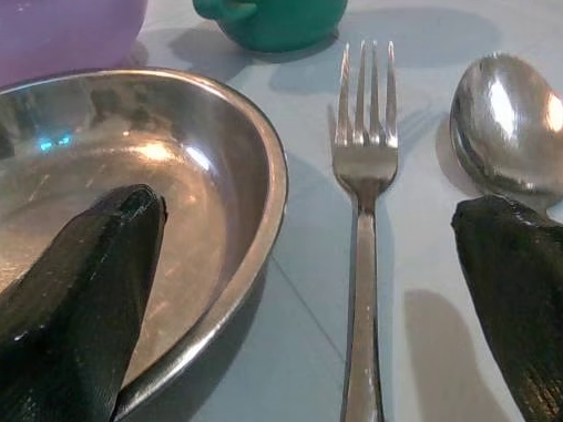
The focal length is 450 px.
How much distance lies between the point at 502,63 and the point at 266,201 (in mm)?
109

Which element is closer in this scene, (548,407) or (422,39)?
(548,407)

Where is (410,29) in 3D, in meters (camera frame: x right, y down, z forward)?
(0.074, -0.105, 0.257)

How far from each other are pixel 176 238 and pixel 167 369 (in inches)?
2.69

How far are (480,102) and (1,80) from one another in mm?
192

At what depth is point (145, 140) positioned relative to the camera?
177 mm

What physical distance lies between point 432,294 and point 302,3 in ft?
0.509

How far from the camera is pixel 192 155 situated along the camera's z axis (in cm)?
16.9

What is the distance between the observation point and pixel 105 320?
0.071 metres

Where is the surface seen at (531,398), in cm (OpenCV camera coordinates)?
(4.1, 3.1, 7.8)

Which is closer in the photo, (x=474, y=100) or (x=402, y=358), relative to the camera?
(x=402, y=358)

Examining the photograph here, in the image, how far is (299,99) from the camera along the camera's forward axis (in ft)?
0.676

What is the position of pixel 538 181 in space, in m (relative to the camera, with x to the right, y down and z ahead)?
(0.078, -0.009, 0.140)

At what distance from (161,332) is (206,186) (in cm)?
5.6

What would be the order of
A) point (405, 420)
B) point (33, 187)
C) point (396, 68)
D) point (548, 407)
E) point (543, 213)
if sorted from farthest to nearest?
point (396, 68), point (33, 187), point (543, 213), point (405, 420), point (548, 407)

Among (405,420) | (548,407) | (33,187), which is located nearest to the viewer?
(548,407)

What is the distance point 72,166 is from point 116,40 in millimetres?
76

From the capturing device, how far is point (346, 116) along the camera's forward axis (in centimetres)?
18.4

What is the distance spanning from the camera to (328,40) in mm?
249

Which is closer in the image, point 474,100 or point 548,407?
point 548,407

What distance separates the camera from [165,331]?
0.124 meters

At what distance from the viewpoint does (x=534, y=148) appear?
0.142 m

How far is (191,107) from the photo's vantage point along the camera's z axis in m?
0.164
